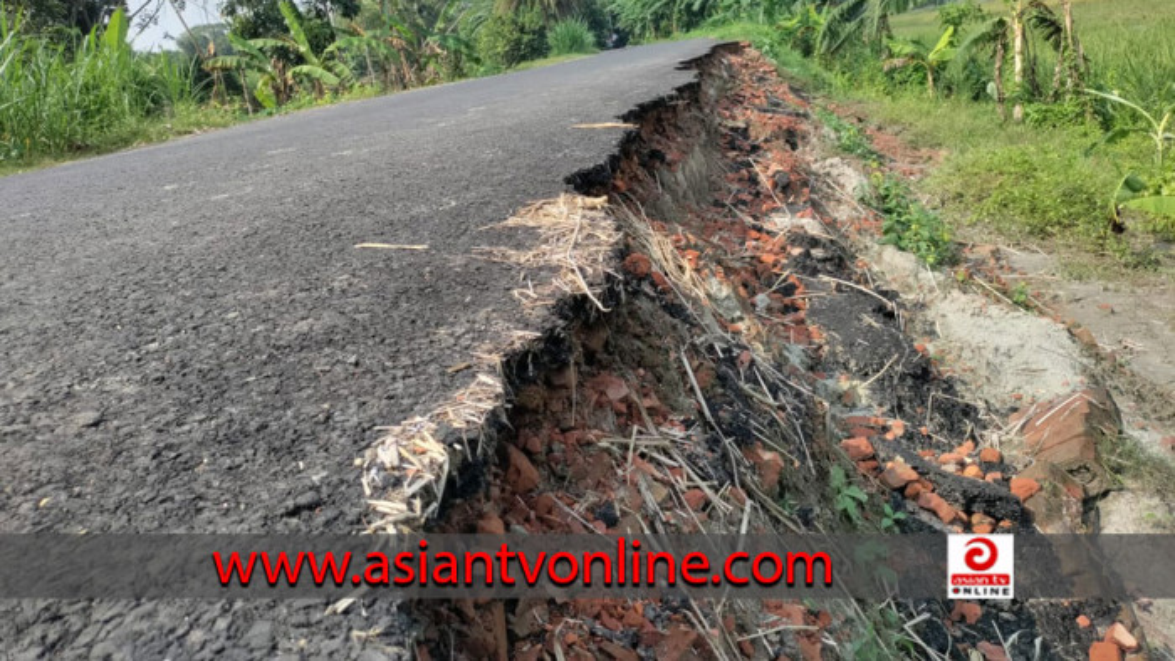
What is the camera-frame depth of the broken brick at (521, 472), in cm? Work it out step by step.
Edges: (506, 445), (533, 490)
True size parallel to the image plane ≈ 10.8 cm
Apparent size = √((533 − 506)² + (490 − 445)²) = 52 px
Focal length ≈ 780 px
Depth = focal length × true size ÷ apparent size = 780 × 10.8 ÷ 52 = 162.0 cm
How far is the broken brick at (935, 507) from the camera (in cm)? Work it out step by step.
Edges: (919, 494), (955, 519)
True size parallel to the image plane ≈ 16.8 cm
Apparent size = √((955 − 919)² + (519 − 494)²) = 44 px
Depth = focal length × true size ÷ apparent size = 780 × 16.8 ÷ 44 = 297.8 cm
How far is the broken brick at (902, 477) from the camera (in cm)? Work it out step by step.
Edges: (880, 476), (919, 476)
True size parallel to the image plane ≈ 15.0 cm
Apparent size = 919 − 880 = 39 px
Depth = focal length × true size ÷ apparent size = 780 × 15.0 ÷ 39 = 300.0 cm
